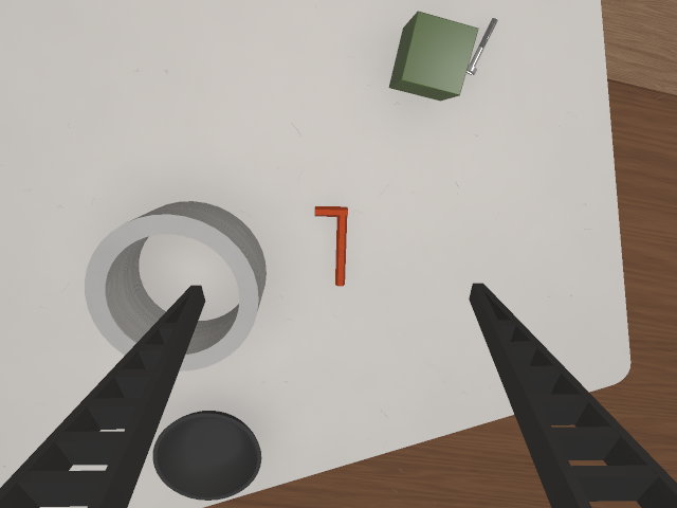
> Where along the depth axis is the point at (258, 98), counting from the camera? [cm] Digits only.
25.1
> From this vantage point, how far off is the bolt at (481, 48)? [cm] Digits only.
24.8
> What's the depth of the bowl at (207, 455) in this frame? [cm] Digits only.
31.8
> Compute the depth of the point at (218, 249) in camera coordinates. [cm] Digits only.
22.7
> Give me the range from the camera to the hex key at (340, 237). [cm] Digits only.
27.4
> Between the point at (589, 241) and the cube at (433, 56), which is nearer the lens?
cube at (433, 56)
